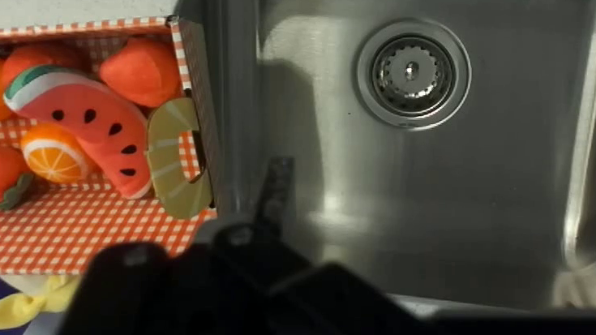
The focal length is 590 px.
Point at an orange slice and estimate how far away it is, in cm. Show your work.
Location: (59, 161)
Edges: (33, 127), (73, 182)
Span in the image = √((73 − 33)² + (182 − 127)²) = 68 px
Real span ≈ 5.3 cm
Distance = focal length × real span ÷ span in the image = 590 × 5.3 ÷ 68 = 46.0 cm
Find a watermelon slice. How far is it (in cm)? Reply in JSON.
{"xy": [52, 94], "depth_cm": 40.4}
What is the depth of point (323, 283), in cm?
9.4
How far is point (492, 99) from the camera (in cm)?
60.2
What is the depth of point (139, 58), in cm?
42.3
